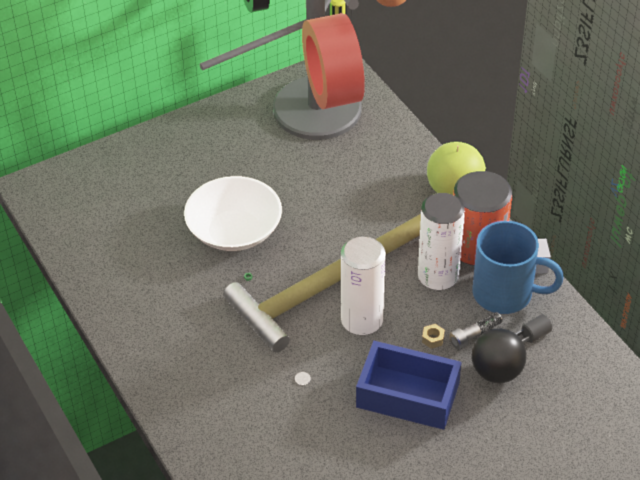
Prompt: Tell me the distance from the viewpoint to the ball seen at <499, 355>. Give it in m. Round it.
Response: 1.8

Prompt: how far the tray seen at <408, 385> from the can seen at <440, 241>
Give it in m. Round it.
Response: 0.2

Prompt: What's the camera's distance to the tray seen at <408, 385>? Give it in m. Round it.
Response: 1.8

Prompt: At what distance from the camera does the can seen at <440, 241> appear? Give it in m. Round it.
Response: 1.8

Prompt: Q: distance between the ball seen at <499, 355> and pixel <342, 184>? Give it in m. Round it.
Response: 0.4

